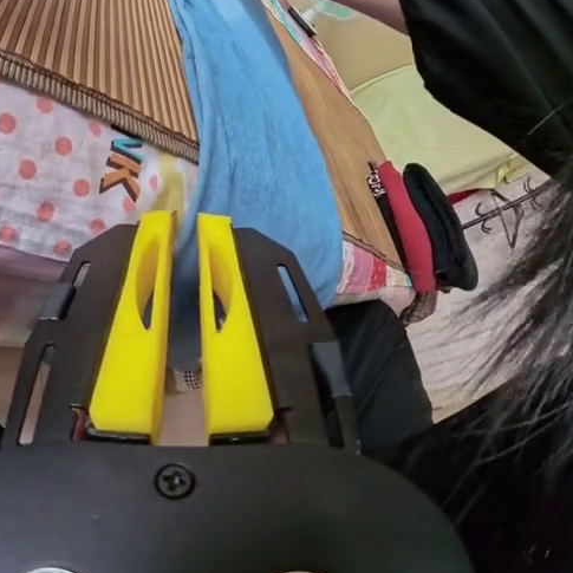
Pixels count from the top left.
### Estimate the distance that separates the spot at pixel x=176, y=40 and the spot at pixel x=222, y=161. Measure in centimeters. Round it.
roughly 17 centimeters

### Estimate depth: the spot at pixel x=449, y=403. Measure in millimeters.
roughly 2823 millimeters

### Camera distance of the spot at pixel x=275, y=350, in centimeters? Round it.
roughly 8 centimeters

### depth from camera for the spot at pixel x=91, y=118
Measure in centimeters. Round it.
roughly 16 centimeters

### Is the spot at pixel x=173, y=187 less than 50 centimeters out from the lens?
yes

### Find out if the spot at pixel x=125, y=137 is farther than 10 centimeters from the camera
yes

